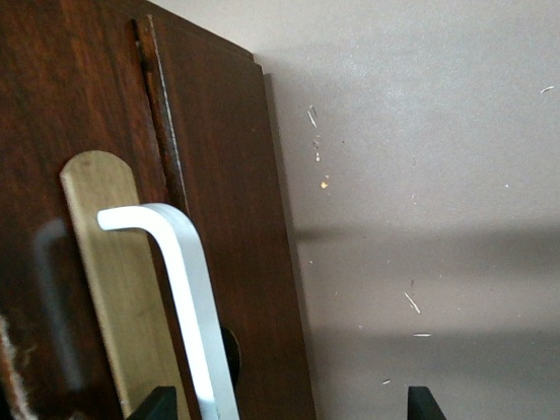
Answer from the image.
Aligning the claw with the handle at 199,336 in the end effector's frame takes 31 mm to the left and 34 mm up.
